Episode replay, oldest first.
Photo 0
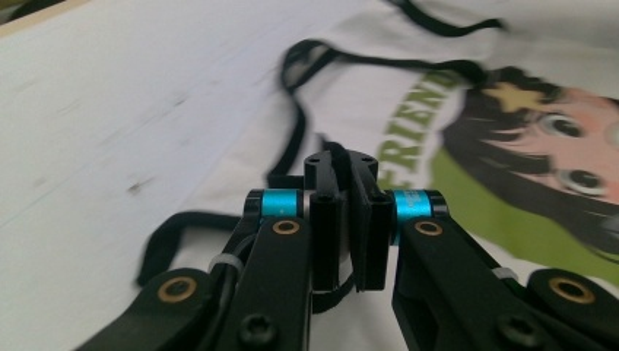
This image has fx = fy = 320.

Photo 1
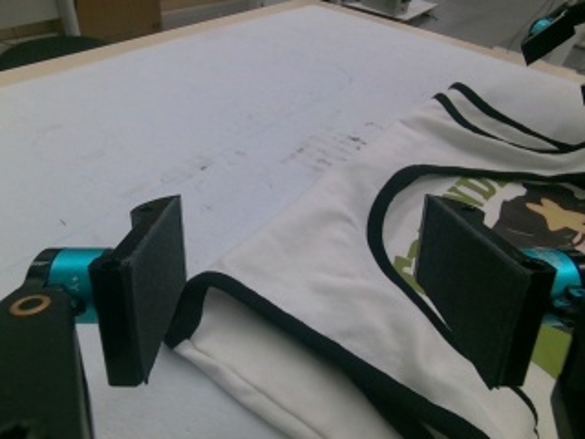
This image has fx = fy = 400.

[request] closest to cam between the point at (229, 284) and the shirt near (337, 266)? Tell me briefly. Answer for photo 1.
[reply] The point at (229, 284) is in front.
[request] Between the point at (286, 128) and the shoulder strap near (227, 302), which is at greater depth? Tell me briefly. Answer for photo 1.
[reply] The point at (286, 128) is further away.
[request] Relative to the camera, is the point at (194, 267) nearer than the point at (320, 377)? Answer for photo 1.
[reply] No
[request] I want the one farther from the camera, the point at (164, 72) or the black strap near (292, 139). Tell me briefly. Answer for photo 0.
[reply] The point at (164, 72).
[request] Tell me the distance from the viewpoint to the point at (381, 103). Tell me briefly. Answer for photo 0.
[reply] It's 22.2 centimetres away.
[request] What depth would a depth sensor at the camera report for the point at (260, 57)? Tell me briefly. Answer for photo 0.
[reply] 26.3 centimetres, roughly.
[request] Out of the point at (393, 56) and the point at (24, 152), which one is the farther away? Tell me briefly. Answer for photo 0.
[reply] My answer is the point at (393, 56).
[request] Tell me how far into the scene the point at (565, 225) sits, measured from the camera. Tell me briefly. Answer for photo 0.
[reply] It's about 16.0 centimetres away.
